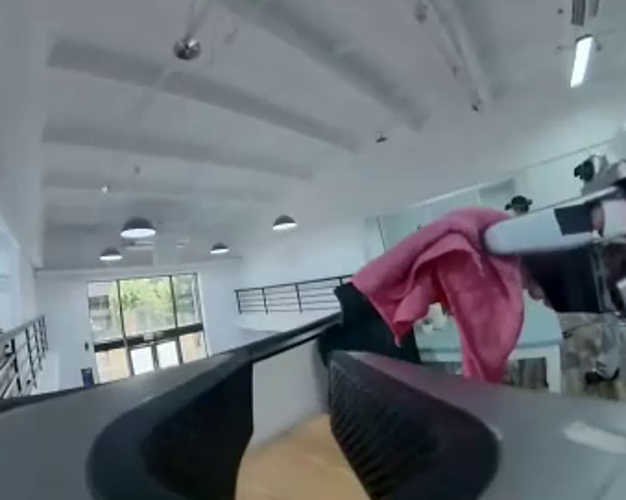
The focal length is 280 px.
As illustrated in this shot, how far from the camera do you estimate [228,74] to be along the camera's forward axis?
9.802ft

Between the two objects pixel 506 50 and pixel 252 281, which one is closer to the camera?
pixel 506 50

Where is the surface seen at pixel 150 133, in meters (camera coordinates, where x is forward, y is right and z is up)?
(3.606, -2.471, 1.750)

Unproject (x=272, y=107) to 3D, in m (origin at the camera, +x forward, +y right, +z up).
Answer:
(3.933, -0.614, 2.200)

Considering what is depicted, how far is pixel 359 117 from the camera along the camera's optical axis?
4.634m

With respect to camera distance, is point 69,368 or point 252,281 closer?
point 69,368

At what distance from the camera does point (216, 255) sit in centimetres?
694.6

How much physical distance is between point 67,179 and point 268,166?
379.6 centimetres

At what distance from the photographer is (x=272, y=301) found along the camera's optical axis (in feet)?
21.824

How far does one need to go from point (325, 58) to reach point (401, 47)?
40.23 inches

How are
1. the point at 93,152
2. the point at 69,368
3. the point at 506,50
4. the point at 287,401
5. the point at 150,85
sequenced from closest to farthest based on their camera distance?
the point at 287,401
the point at 150,85
the point at 506,50
the point at 93,152
the point at 69,368

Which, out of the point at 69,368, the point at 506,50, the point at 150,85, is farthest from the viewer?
the point at 69,368

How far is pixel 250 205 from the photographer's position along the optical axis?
702.9cm

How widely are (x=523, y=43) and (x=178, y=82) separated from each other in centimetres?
465.8

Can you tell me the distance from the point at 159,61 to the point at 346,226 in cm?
462.9

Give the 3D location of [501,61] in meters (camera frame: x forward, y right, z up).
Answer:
(3.188, 2.865, 2.717)

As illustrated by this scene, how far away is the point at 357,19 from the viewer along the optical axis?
94.25 inches

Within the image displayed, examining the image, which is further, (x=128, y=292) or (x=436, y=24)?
(x=128, y=292)

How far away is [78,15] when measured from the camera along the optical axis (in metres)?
1.493

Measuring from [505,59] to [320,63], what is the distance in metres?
2.866

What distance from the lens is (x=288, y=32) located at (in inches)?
91.86

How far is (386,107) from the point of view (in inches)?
157.59

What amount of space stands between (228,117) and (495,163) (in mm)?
4664
